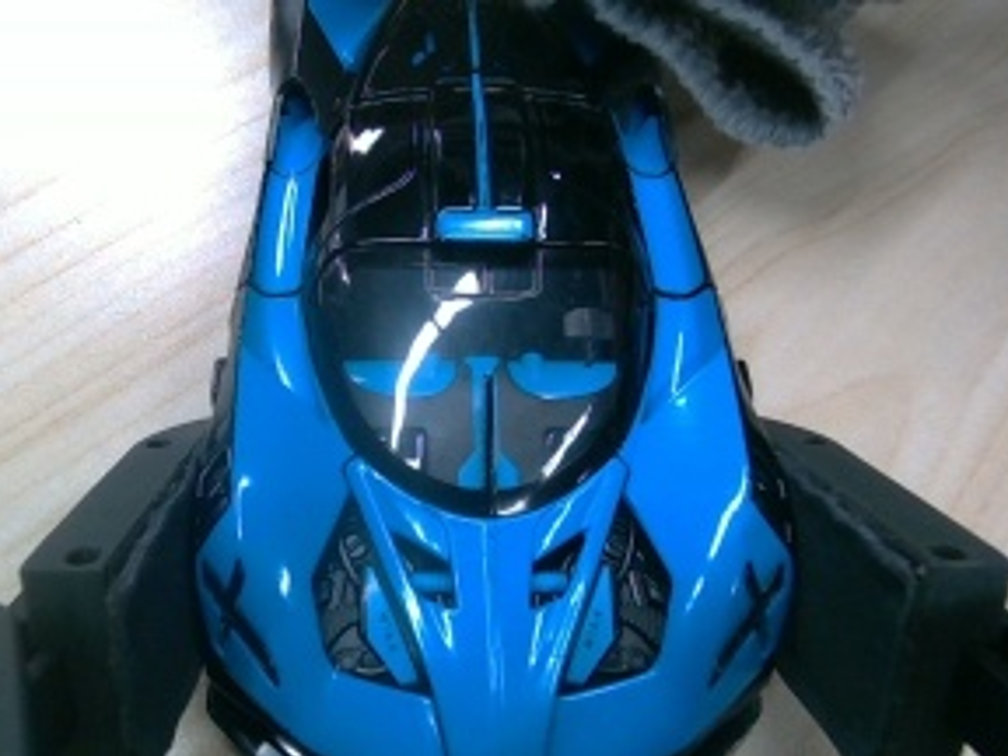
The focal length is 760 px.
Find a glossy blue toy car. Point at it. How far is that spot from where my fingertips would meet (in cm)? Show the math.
Where the fingertips would meet: pixel (467, 470), depth ~ 11.4 cm
Glossy blue toy car: pixel (498, 572), depth ~ 7.8 cm
Forward = object depth - fingertip depth = 7.8 - 11.4 = -3.6 cm
Right of the fingertips ~ 0.0 cm
Down from the fingertips ~ 0.8 cm
Distance = sqrt(forward**2 + right**2 + down**2) = sqrt((-3.6)**2 + 0.0**2 + 0.8**2) = 3.7 cm
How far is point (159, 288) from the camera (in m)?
0.13
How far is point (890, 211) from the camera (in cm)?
14.2
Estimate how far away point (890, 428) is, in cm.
11.8
